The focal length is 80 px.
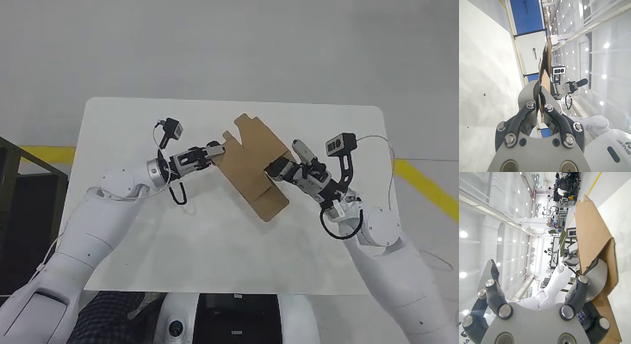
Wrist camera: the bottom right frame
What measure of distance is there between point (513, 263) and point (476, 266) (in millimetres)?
2317

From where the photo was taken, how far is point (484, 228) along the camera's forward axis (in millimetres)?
3708

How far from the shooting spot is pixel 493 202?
3.647 metres

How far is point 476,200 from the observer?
9.472 ft

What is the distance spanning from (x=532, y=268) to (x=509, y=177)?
253.16 inches

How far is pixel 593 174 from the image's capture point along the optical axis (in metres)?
1.390

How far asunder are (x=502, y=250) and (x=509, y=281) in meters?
2.156

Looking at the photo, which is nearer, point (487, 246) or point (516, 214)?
point (487, 246)

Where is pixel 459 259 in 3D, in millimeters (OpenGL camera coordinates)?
(-3467, -75, -2969)

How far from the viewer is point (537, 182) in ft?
17.352

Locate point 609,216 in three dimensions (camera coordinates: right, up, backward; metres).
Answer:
(0.297, 0.192, -0.368)

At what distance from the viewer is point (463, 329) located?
265 millimetres

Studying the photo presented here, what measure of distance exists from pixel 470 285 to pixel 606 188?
17.031 feet

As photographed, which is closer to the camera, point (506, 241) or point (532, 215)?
point (506, 241)

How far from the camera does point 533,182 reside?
5425 millimetres

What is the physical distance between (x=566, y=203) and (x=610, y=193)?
6.011 feet

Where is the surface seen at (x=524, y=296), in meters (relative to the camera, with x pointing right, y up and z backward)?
(-1.526, -2.744, -5.943)

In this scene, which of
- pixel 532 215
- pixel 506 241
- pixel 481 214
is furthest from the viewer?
pixel 532 215

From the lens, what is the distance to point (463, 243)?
3.061 meters

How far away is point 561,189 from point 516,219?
380.8 cm

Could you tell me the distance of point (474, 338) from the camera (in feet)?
0.168

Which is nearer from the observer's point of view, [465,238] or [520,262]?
[465,238]

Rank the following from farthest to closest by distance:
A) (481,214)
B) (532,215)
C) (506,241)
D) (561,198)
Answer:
1. (532,215)
2. (506,241)
3. (481,214)
4. (561,198)
